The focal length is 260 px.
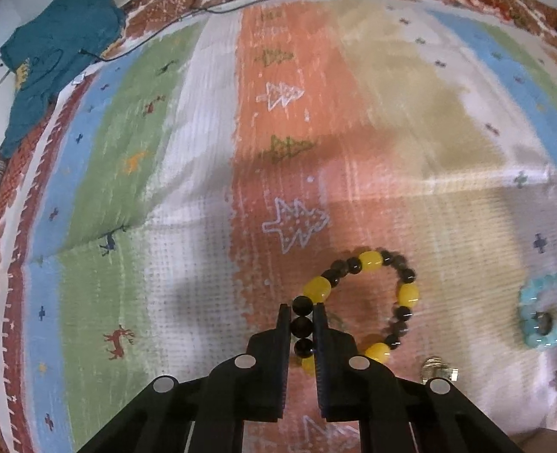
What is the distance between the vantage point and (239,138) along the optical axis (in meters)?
0.20

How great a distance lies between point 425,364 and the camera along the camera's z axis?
0.398 ft

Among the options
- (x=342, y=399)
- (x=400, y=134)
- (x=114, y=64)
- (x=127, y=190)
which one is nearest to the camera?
(x=342, y=399)

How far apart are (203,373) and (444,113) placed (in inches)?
10.85

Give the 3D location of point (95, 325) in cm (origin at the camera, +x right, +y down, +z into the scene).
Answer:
(-14.6, 7.3, 16.0)

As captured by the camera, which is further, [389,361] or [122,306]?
[122,306]

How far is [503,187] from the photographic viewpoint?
0.15 meters

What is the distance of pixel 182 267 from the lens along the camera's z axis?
164 millimetres

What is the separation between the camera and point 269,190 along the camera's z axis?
0.18 meters

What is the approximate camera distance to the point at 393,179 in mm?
168

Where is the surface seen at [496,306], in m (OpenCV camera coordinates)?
(0.143, 0.050, 0.123)

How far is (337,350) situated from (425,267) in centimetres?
9.9

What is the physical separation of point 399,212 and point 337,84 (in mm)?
140

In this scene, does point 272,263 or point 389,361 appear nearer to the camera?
point 389,361

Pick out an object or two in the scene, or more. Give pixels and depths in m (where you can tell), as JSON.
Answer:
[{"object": "striped mat", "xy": [194, 223], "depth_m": 0.175}, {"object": "teal garment", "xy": [53, 48]}]

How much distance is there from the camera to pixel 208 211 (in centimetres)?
17.7

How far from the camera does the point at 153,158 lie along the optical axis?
21.3 cm

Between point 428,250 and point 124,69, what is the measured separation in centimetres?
48.0
